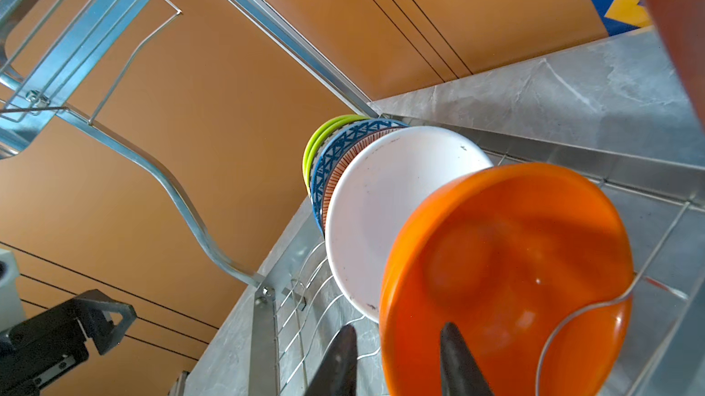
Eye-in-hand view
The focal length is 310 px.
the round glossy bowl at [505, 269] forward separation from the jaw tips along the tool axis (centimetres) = 6
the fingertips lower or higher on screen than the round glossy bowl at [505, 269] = lower
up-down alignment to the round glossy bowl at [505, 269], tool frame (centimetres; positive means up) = -3
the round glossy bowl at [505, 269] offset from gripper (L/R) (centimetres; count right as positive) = +6
